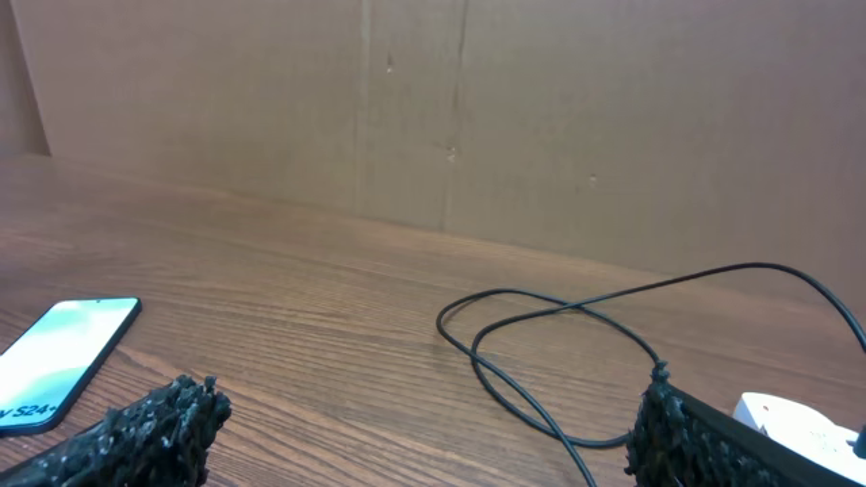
**Question:** How far is it, along the gripper's heading, from the fingertips to the phone? Round it.
**Answer:** approx. 0.20 m

**Question:** Relative to the gripper, is the phone on the left? Return a boolean.
**Answer:** true

